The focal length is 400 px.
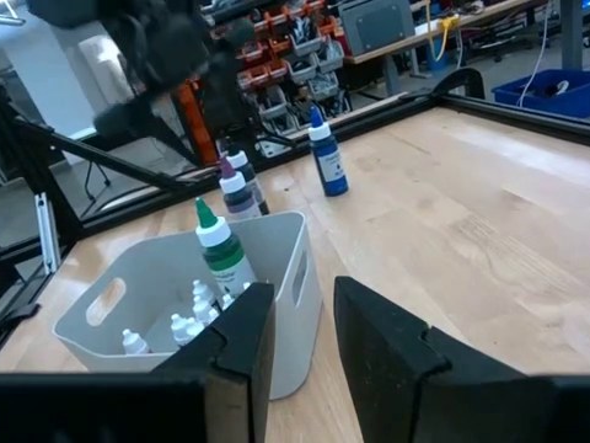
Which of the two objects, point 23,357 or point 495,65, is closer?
point 23,357

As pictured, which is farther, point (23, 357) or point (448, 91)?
point (448, 91)

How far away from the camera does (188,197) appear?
727 mm

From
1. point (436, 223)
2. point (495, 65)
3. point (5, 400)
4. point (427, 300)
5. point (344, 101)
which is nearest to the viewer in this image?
point (5, 400)

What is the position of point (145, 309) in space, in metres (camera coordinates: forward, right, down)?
(0.397, -0.154, 0.090)

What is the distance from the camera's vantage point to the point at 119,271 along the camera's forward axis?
378 mm

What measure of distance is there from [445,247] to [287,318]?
0.186 metres

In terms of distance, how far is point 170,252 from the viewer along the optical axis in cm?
39.1

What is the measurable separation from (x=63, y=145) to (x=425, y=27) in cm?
212.9

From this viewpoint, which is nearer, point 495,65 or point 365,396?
point 365,396

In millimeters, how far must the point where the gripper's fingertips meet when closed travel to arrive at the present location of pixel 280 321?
148

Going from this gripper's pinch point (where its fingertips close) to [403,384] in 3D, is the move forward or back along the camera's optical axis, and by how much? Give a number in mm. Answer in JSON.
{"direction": "back", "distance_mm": 42}

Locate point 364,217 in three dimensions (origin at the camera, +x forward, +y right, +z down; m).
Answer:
(0.468, 0.079, -0.005)

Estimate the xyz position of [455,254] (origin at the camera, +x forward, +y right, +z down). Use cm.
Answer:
(35.9, 14.0, 2.9)

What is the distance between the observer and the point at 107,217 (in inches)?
28.79

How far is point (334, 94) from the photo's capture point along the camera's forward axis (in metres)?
2.171

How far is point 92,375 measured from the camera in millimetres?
34

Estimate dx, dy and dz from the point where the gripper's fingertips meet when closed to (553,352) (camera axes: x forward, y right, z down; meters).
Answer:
(0.138, 0.152, 0.059)

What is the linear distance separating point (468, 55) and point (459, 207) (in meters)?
3.631

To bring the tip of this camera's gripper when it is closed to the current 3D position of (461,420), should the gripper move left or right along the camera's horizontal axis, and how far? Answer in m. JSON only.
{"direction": "right", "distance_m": 0.019}

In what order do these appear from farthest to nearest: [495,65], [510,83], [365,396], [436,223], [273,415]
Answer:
[495,65], [510,83], [436,223], [273,415], [365,396]

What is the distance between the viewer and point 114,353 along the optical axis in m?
0.346

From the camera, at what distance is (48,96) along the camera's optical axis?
389.0 cm

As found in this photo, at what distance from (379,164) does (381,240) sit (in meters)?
0.210

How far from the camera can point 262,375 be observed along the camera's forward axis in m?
0.071

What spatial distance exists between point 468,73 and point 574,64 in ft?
7.796

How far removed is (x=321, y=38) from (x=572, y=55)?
1.615m
